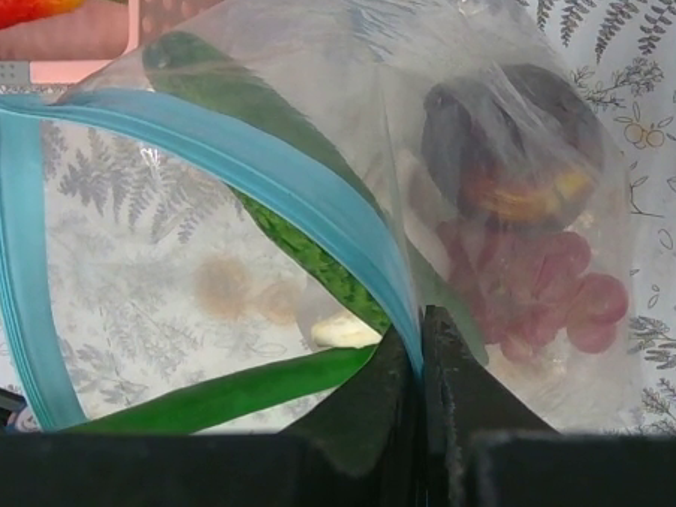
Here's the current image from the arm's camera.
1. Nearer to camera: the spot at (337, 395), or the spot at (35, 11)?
The spot at (337, 395) sits closer.
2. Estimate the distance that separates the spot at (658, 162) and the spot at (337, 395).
Roughly 264 millimeters in a straight line.
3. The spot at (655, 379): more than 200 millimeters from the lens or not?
yes
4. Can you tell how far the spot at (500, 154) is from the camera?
The camera is 268 millimeters from the spot at (500, 154).
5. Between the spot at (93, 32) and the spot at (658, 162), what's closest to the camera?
The spot at (658, 162) is closest.
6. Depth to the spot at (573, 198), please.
288 millimeters from the camera.
